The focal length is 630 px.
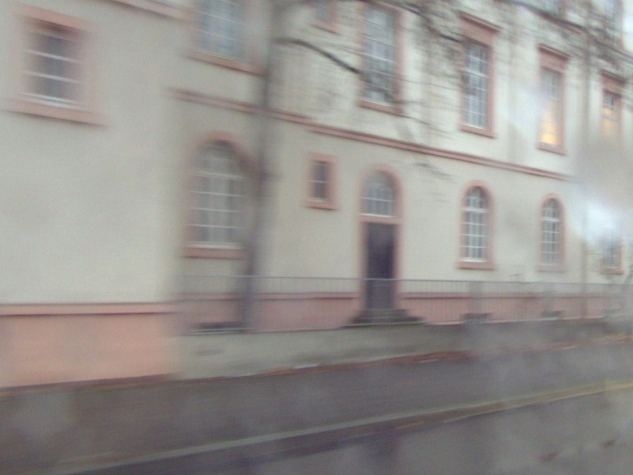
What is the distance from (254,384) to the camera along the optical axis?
8417 mm

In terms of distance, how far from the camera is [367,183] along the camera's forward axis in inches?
619

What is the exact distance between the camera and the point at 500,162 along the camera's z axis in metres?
18.1

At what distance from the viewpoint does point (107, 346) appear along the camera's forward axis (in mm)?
8131

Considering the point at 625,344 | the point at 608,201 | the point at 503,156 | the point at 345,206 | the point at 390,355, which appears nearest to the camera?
the point at 390,355

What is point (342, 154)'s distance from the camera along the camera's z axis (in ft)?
50.0

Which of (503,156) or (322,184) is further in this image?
(503,156)

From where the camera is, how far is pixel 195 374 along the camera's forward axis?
8.65 metres

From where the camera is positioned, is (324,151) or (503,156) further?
(503,156)

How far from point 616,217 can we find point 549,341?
11.4m

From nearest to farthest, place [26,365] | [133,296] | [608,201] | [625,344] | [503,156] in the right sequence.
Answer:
[26,365]
[133,296]
[625,344]
[503,156]
[608,201]

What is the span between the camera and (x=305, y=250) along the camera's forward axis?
1456 centimetres

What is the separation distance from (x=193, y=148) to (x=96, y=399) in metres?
6.37

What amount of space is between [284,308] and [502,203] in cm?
806

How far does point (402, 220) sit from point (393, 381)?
7973 millimetres

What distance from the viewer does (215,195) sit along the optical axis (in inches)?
522

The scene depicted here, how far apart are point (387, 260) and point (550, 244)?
22.1 feet

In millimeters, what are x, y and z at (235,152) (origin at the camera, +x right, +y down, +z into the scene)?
(-1624, -1686, 13512)

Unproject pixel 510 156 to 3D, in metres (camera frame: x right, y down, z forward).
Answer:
(5.89, -2.37, 18.55)

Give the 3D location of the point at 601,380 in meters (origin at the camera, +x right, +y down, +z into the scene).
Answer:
(4.30, 2.06, 8.87)

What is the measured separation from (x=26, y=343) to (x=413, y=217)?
10.6 meters

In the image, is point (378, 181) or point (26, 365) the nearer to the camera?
point (26, 365)

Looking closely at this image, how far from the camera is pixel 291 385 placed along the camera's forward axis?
8.16 metres
